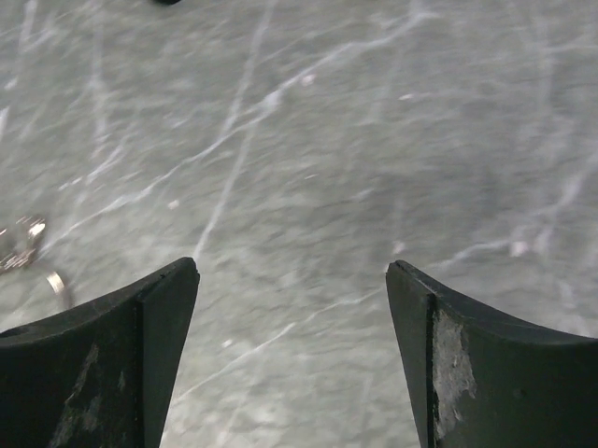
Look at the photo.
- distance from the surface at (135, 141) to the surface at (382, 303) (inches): 8.8
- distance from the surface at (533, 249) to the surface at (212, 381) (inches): 8.9
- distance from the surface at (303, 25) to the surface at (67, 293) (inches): 10.8
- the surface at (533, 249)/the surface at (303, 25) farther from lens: surface at (303, 25)
